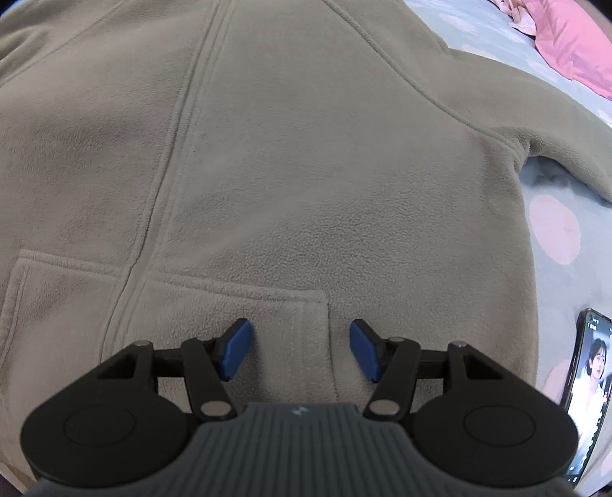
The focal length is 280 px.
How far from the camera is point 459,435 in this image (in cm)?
4.3

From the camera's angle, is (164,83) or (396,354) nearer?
(396,354)

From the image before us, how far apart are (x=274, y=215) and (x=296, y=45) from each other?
168 mm

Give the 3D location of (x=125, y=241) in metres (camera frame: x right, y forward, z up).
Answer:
(-0.109, 0.153, 0.009)

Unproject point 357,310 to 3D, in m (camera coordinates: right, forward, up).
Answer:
(0.026, 0.132, -0.026)

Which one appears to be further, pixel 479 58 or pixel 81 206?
pixel 479 58

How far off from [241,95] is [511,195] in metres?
0.212

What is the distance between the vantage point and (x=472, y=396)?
0.053 meters

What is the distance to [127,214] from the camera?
158 mm

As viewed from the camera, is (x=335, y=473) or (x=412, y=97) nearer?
(x=335, y=473)

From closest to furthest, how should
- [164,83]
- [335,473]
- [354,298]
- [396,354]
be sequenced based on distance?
1. [335,473]
2. [396,354]
3. [354,298]
4. [164,83]

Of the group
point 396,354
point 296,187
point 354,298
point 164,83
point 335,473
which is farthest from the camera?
point 164,83

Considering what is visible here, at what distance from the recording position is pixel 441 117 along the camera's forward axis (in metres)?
0.184

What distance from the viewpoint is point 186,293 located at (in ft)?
0.458

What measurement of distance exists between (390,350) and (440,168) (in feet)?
0.449

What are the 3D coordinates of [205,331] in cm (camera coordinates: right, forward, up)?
(-4.7, 13.1, -3.7)

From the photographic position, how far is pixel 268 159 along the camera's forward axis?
179 millimetres

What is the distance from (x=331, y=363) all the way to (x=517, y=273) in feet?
0.431

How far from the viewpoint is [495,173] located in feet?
0.544

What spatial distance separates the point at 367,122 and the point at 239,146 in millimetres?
92

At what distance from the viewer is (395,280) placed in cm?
13.8

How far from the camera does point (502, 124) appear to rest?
0.589 feet
